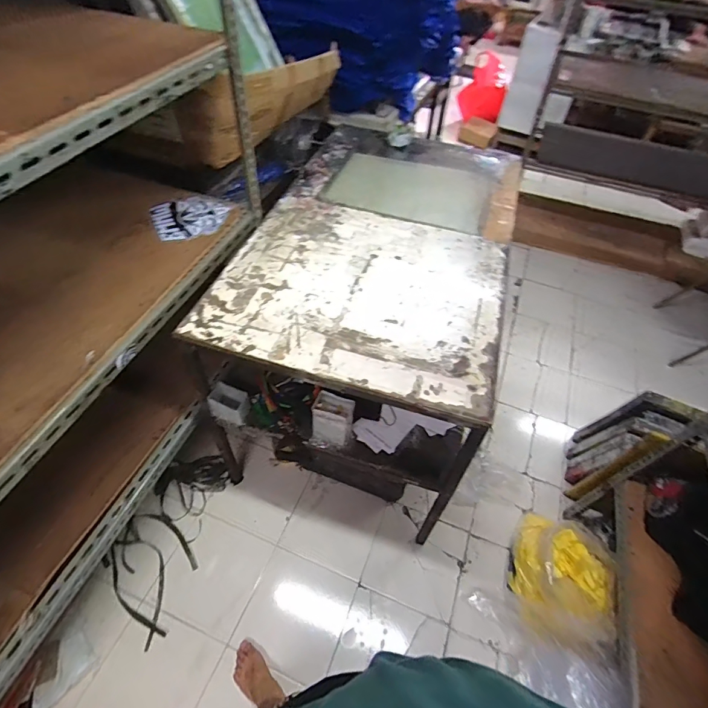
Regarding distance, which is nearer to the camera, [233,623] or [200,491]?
[233,623]

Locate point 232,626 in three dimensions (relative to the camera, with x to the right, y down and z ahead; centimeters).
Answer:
(-37.6, 84.4, 130.0)

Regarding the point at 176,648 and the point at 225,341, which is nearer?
the point at 225,341

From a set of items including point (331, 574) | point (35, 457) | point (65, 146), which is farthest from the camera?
point (331, 574)

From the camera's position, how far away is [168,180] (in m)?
1.23

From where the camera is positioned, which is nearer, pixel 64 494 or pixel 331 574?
pixel 64 494

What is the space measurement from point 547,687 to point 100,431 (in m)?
1.55

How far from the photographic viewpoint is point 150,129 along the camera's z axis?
113.4 cm

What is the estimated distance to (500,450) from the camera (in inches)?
66.33

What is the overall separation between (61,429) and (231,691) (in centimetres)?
92.5

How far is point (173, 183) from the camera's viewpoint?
1.23 m

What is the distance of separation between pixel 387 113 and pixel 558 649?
2.12 m

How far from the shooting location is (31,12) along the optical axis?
3.181 feet

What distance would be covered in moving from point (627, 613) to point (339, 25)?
2.20 metres

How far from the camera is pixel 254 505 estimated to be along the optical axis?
1524mm

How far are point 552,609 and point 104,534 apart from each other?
4.126 feet

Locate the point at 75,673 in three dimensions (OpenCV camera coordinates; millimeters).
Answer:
(-796, 912, 1197)

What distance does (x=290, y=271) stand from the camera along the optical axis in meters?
1.10

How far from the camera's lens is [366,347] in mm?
948

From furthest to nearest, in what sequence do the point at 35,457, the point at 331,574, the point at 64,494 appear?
1. the point at 331,574
2. the point at 64,494
3. the point at 35,457

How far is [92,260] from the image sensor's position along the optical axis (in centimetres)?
102.6

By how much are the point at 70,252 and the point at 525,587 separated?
160.3 centimetres

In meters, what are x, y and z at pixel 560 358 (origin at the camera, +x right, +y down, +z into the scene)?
(1.026, 0.022, 2.079)
